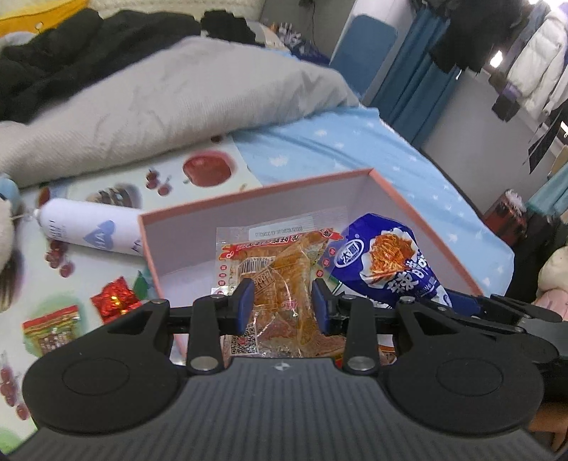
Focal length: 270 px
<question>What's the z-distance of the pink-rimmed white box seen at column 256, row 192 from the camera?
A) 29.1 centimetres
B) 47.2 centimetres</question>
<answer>A) 29.1 centimetres</answer>
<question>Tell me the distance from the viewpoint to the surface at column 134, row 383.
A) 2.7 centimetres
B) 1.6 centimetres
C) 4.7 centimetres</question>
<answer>C) 4.7 centimetres</answer>
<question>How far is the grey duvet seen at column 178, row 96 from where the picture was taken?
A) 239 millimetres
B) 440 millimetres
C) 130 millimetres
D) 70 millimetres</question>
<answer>B) 440 millimetres</answer>
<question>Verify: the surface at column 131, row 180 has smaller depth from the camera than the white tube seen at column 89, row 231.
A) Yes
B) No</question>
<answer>B) No</answer>
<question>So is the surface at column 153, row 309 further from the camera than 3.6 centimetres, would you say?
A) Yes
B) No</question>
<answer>A) Yes</answer>
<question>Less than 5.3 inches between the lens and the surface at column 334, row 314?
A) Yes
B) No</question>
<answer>A) Yes</answer>
